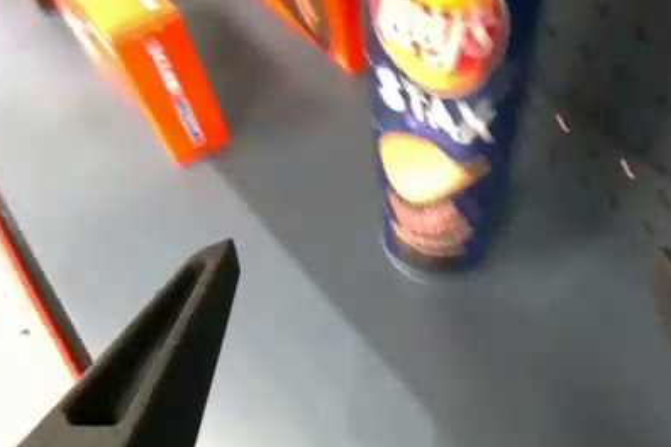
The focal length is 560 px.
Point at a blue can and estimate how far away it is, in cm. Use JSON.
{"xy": [449, 17], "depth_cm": 19.3}
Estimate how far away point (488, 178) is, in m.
0.270
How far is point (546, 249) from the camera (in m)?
0.352
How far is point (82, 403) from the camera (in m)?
0.081
